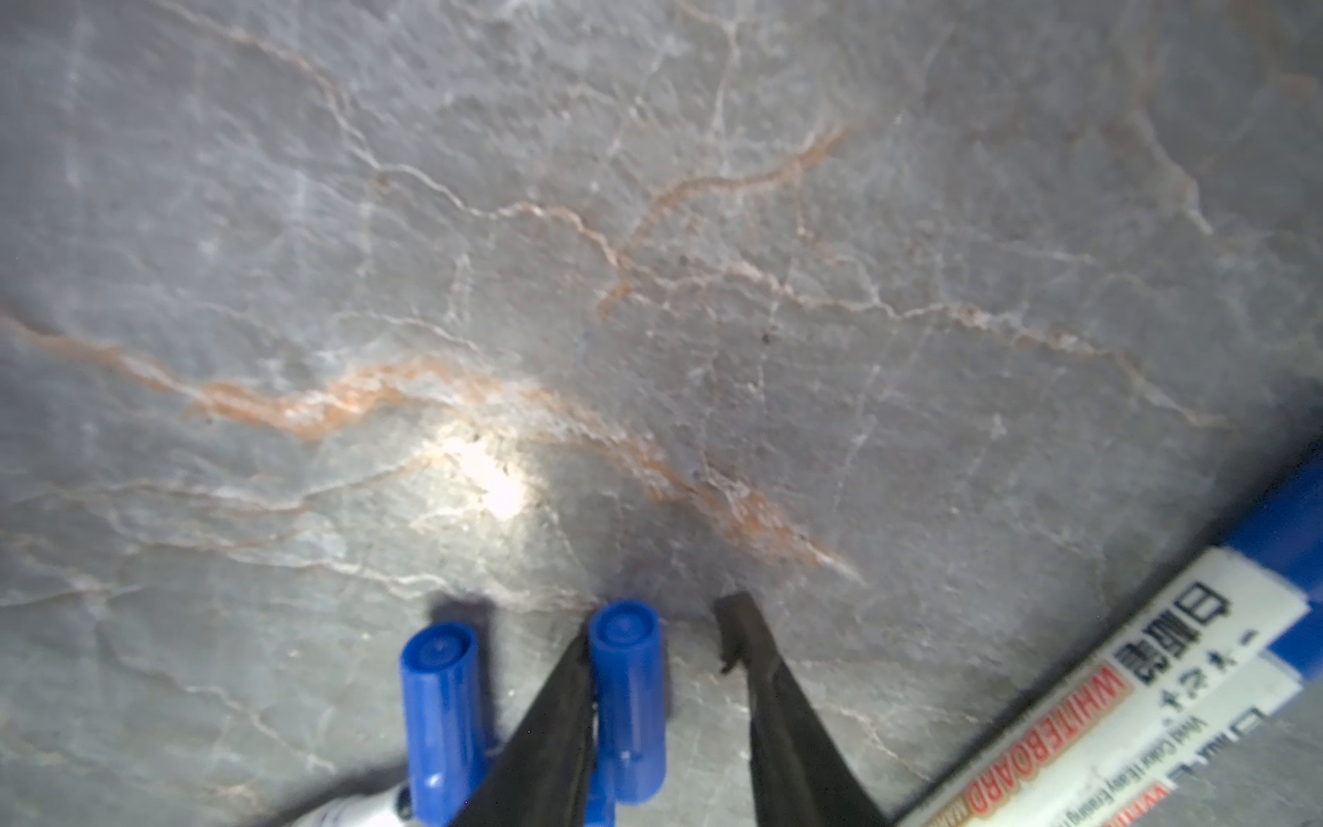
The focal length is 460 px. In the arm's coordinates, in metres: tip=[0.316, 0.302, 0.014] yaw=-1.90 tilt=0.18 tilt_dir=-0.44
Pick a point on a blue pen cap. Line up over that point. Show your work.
Blue pen cap: pixel (629, 705)
Where the gripper would land: (665, 662)
Gap right in the image ≈ -0.006 m
Gap up in the image ≈ 0.003 m
Image right, in the arm's axes = (cos(yaw), sin(yaw)) = (cos(-1.90), sin(-1.90)) = (-0.323, -0.946)
Image up, in the arm's axes = (-sin(yaw), cos(yaw)) = (0.946, -0.323)
Move = gap right × image right + gap up × image up = -0.006 × (-0.323, -0.946) + 0.003 × (0.946, -0.323) = (0.005, 0.005) m
Target = tip + move = (0.316, 0.302) + (0.005, 0.005) = (0.321, 0.307) m
Length of the move = √(0.005² + 0.005²) = 0.007 m
Lined up before the move (within 0.02 m)? 0.007 < 0.02, so yes
